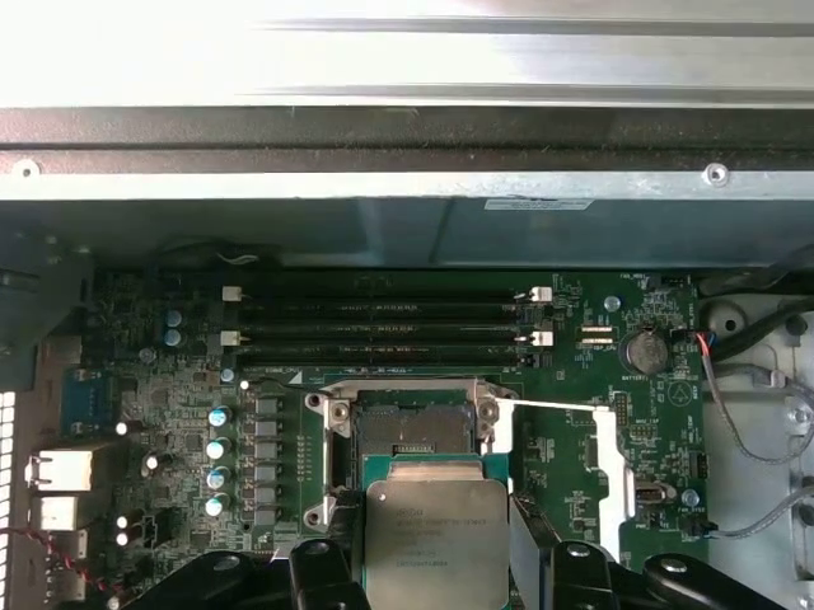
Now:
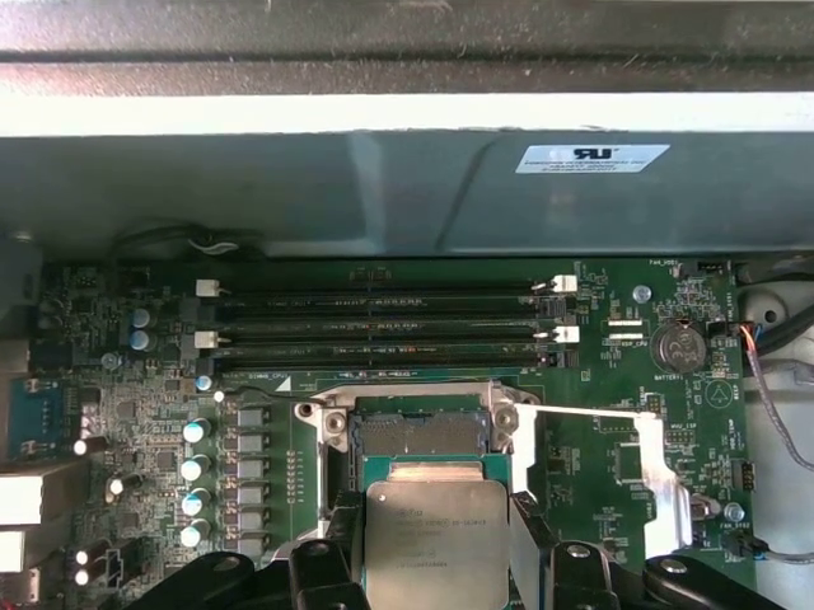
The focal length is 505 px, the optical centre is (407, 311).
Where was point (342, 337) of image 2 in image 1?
[347, 338]
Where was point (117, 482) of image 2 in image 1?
[152, 458]
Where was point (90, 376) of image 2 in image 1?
[130, 368]
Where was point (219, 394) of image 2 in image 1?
[244, 383]
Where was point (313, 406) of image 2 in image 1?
[321, 397]
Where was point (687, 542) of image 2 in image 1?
[632, 517]
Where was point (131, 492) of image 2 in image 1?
[163, 468]
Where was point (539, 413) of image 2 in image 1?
[517, 407]
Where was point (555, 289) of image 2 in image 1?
[533, 298]
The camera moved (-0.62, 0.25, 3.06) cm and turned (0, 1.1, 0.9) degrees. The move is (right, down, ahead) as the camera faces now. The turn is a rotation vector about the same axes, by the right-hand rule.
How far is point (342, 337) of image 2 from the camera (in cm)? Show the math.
Match in image 1: (347, 338)
Lens distortion: small
Without the rotation = (347, 338) rotated by (0, -1.1, -0.9) degrees = (338, 339)
Parallax in x = 338 - 342 = -4 px, too small to triangulate
Depth: about 21.2 cm
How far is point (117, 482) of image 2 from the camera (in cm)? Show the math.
Match in image 1: (152, 458)
Lens distortion: small
Without the rotation = (152, 458) rotated by (0, -1.1, -0.9) degrees = (142, 464)
Parallax in x = 142 - 117 = 25 px
Pixels from centre = 142 - 407 = -265 px
Depth = (focal length * move right - pixels from centre * move ahead) / parallax = (505 * (-0.62) - (-265) * 3.06) / 25 = (-313.1 - (-810.9)) / 25 = 497.8 / 25 = 19.9 cm
